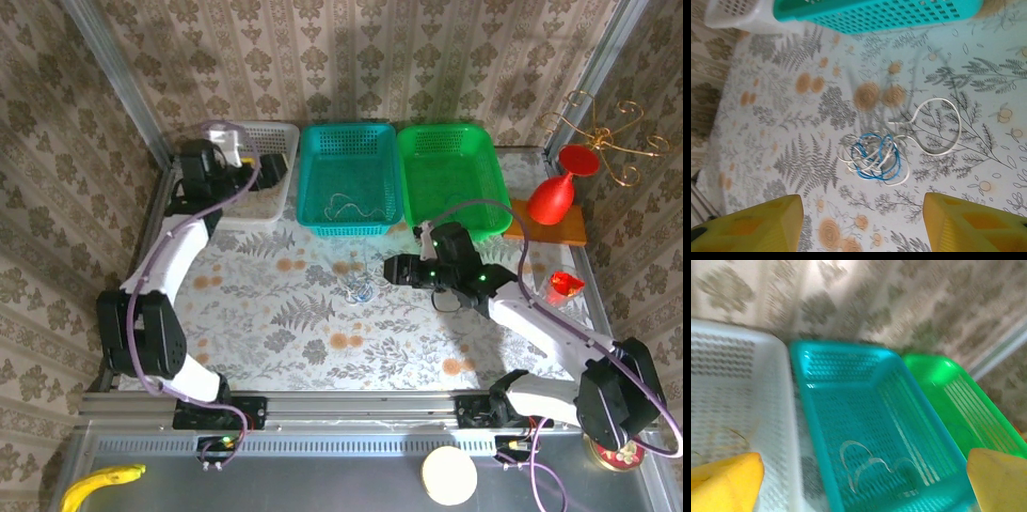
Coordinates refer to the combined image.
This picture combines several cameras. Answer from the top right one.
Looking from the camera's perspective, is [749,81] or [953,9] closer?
[953,9]

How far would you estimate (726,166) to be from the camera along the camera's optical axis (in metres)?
0.484

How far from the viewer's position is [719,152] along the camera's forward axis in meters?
0.522

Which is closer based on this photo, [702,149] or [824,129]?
[824,129]

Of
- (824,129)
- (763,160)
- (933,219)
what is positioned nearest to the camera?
(933,219)

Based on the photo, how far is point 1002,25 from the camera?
0.660 ft

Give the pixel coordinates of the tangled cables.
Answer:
(874, 158)

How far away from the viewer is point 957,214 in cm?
6.9

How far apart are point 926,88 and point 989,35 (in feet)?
0.259

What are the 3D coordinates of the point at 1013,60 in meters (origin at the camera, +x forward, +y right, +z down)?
(0.191, 0.144, -0.061)

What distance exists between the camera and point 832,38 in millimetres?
347

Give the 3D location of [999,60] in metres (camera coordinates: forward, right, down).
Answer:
(0.197, 0.136, -0.063)

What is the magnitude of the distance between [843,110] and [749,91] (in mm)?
308

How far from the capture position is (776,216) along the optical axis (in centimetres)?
7.0

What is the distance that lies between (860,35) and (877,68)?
7.1cm

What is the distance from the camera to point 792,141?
0.358 meters

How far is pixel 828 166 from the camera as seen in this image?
0.299 metres

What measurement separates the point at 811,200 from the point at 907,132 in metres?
0.178
